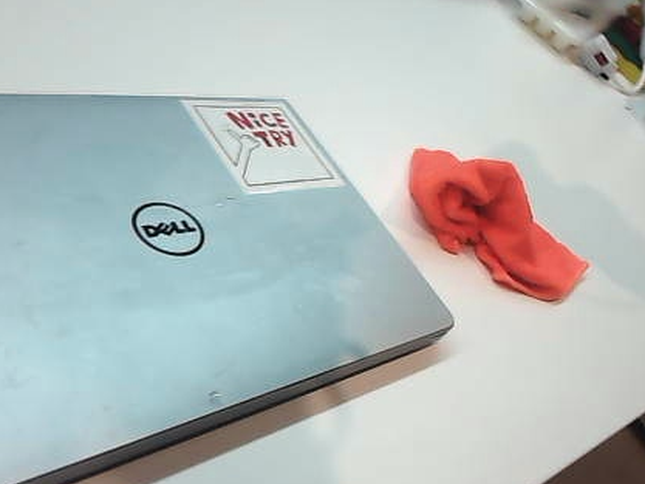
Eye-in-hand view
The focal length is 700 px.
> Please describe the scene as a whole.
A closed, metallic-looking computer occupies the left side of a white surface, with its lid bearing a logo and a sticker. A crumpled item lies to its right. Some partly visible, blurred objects appear in the upper right corner.
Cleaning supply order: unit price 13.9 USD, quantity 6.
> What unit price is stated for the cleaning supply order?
The stated unit price is 13.9 USD.
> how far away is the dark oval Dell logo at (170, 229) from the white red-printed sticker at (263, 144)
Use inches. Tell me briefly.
Roughly 5.0 inches in a straight line.
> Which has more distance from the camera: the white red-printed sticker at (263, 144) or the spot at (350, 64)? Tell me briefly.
the spot at (350, 64)
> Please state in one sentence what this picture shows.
The picture shows part of a closed silver laptop on a white surface, with a crumpled piece of fabric lying beside it.
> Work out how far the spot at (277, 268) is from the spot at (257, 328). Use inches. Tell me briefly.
Looks like 2.1 inches.
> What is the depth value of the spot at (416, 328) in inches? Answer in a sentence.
It's 17.5 inches away.
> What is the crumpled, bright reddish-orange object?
It appears to be a piece of cloth.
